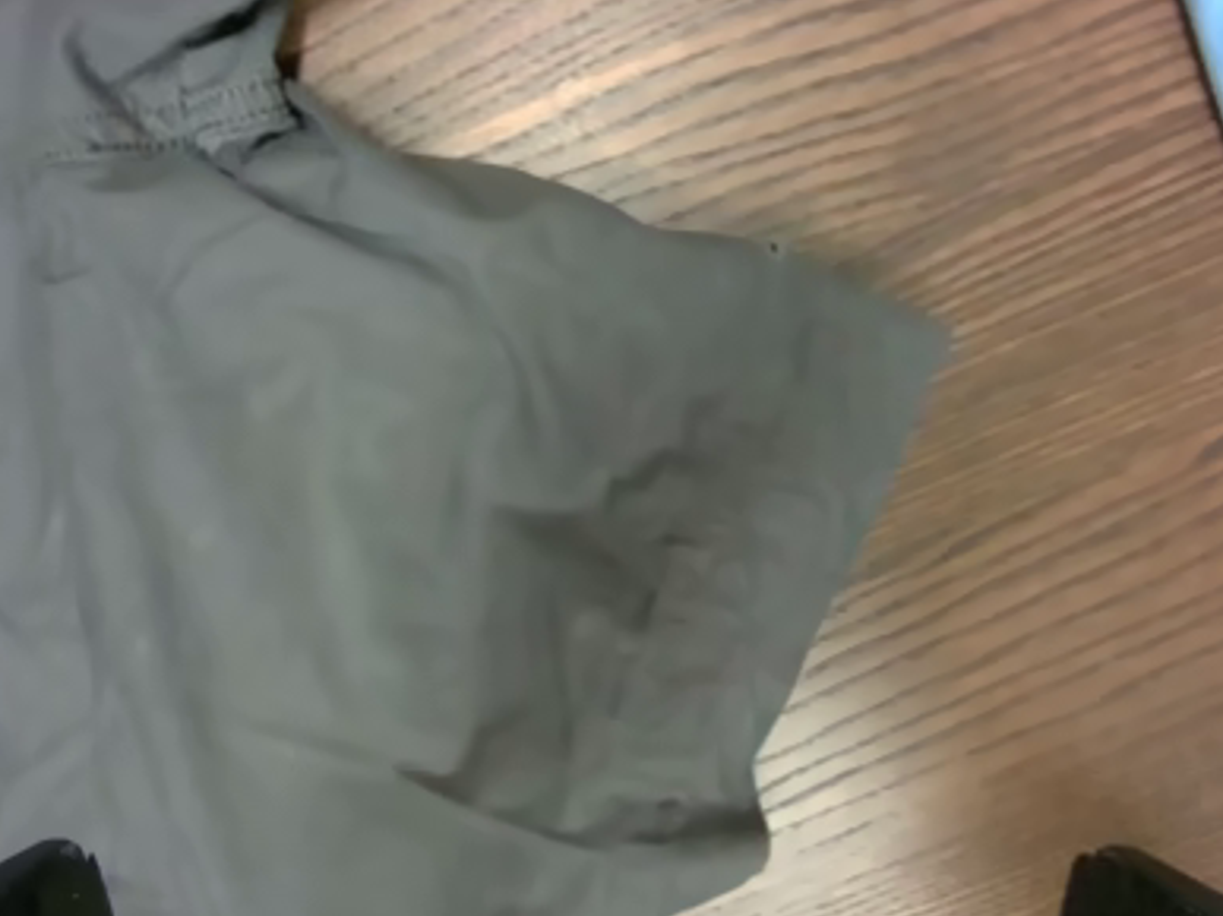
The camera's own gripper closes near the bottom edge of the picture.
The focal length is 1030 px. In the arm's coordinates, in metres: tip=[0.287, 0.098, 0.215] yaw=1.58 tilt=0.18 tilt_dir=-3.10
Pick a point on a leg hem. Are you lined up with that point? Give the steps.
Leg hem: at (826, 535)
Where the gripper would land: (591, 454)
Offset right in the picture: about 0.073 m
Offset up in the picture: about -0.025 m
Picture right, in the arm's axes = (cos(yaw), sin(yaw)) = (cos(1.58), sin(1.58)) = (-0.009, 1.000)
Picture up, in the arm's axes = (-sin(yaw), cos(yaw)) = (-1.000, -0.009)
Move = offset right * picture right + offset up * picture up = 0.073 * (-0.009, 1.000) + (-0.025) * (-1.000, -0.009) = (0.024, 0.073) m
New position = tip + move = (0.287, 0.098) + (0.024, 0.073) = (0.311, 0.171) m
Distance to move = sqrt(0.024^2 + 0.073^2) = 0.077 m
Lined up (within 0.02 m)? 0.077 >= 0.02, so no
